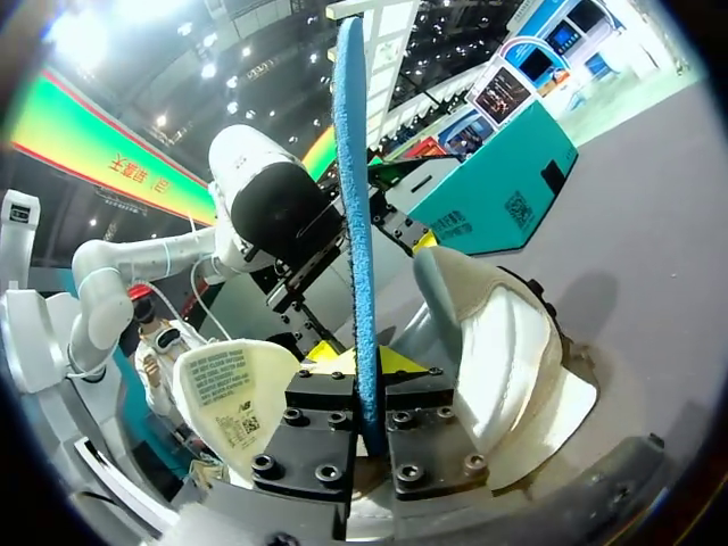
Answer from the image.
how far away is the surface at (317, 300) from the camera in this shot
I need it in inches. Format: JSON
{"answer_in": 100.8}

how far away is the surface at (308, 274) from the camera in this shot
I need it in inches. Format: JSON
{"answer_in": 7.8}

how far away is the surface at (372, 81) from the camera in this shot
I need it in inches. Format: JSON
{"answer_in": 240.8}

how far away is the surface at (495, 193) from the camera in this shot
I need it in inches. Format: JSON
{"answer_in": 11.0}

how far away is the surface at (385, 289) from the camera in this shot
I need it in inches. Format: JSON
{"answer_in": 33.1}

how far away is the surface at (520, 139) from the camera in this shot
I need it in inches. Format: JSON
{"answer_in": 11.4}

